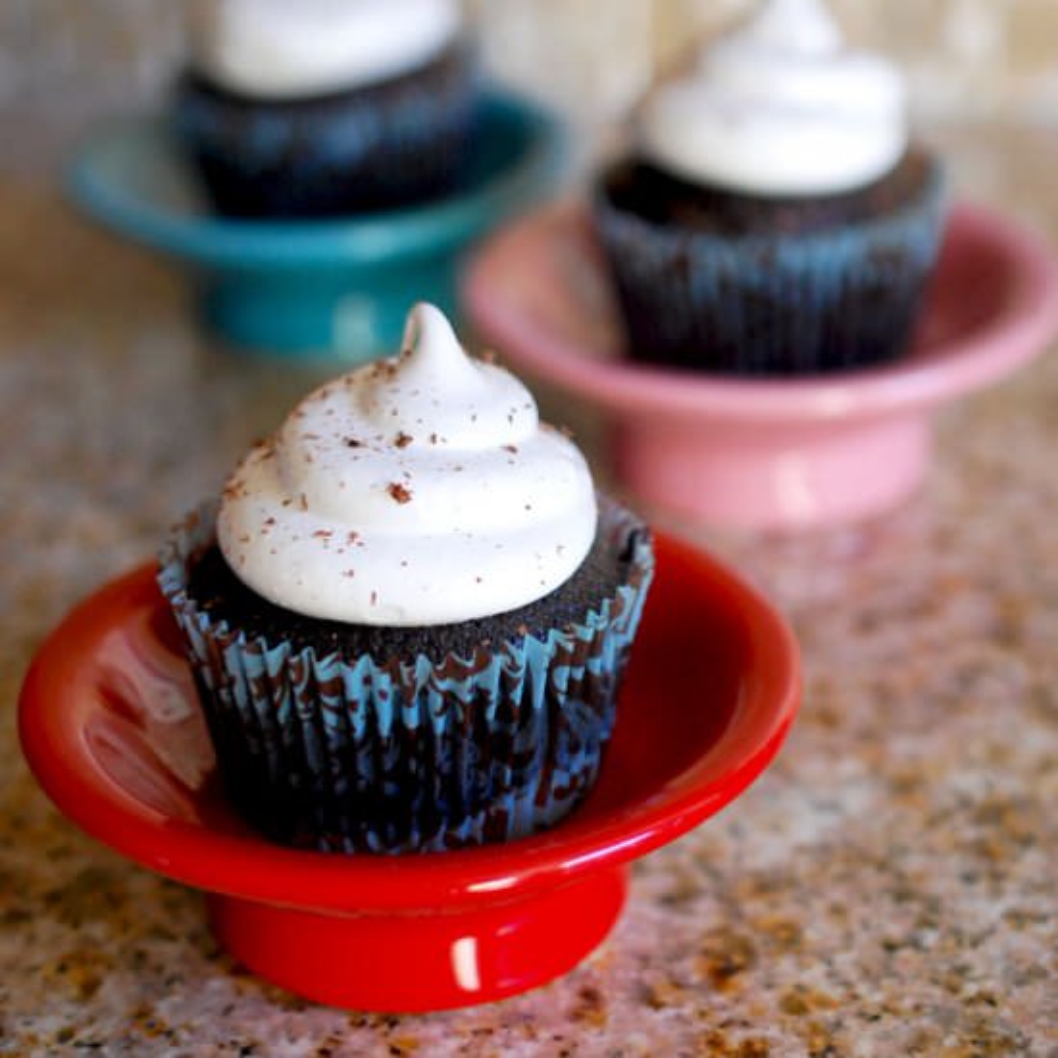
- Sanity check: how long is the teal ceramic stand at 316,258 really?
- 10.3 cm
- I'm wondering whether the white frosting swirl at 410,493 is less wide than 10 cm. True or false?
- true
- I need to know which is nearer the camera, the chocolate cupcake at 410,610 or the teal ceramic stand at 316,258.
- the chocolate cupcake
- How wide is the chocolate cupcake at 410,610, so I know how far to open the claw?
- 6.8 cm
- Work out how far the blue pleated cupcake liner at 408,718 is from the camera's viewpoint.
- 41.8 cm
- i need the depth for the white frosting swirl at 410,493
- 41.5 cm
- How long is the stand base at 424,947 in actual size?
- 5.4 cm
